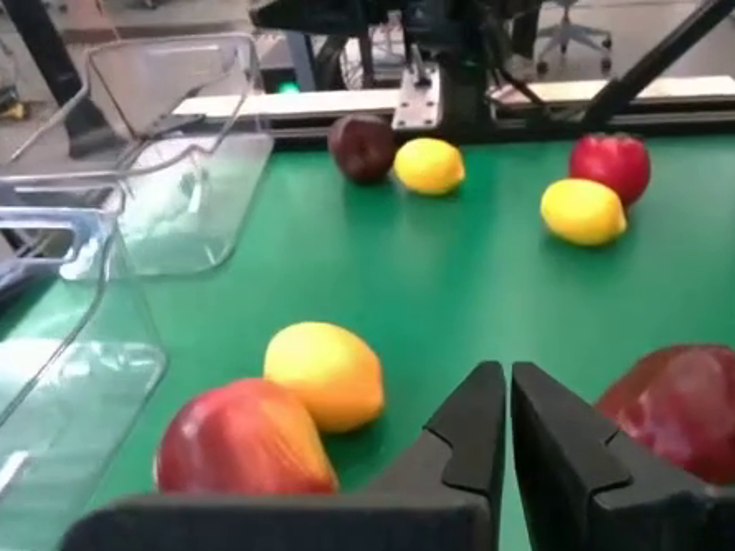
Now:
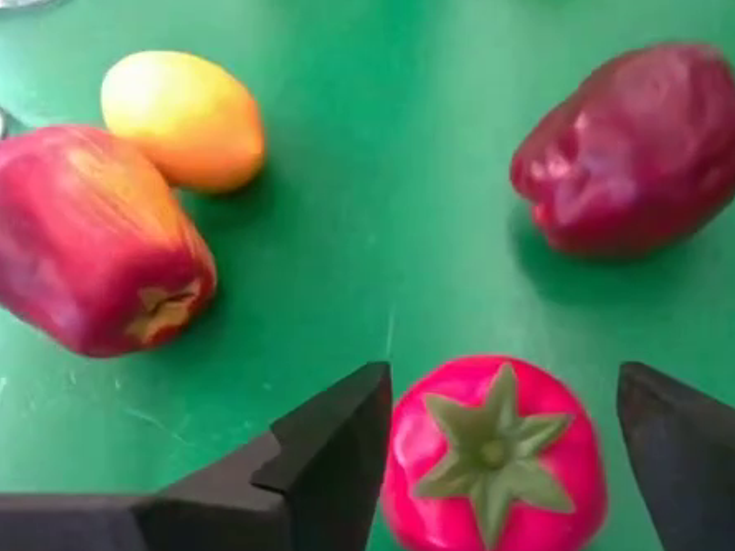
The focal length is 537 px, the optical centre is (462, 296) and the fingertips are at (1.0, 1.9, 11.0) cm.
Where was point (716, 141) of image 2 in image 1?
out of view
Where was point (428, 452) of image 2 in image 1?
out of view
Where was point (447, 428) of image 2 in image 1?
out of view
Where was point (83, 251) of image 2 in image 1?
[261, 480]
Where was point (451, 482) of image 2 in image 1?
out of view
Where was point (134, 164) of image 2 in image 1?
[299, 411]
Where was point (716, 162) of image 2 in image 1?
out of view
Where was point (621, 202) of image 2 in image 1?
[683, 460]
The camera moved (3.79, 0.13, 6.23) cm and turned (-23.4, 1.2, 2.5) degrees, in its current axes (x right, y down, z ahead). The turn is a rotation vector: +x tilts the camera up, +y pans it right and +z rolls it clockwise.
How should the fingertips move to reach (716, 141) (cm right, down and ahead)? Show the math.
Match in image 1: out of view, so can't triangulate
Estimated depth ≈ 17.5 cm
Right of the camera = (x − centre x) × depth / focal length = (716 − 462) × 17.5 / 537 = 8.3 cm
Down from the camera = (y − centre y) × depth / focal length = (141 − 296) × 17.5 / 537 = -5.1 cm
Offset = (right, down, depth) − fingertips = (8.3, -5.1, 17.5) − (1.0, 1.9, 11.0) = (7.3, -7.0, 6.5) cm
Would the fingertips close on that exact spot? no
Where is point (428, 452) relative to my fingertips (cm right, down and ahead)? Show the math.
Match in image 1: out of view, so can't triangulate
Estimated depth ≈ 14.0 cm
Right of the camera = (x − centre x) × depth / focal length = (428 − 462) × 14.0 / 537 = -0.9 cm
Down from the camera = (y − centre y) × depth / focal length = (452 − 296) × 14.0 / 537 = 4.1 cm
Offset = (right, down, depth) − fingertips = (-0.9, 4.1, 14.0) − (1.0, 1.9, 11.0) = (-1.9, 2.2, 3.0) cm
Would the fingertips close on that exact spot? no
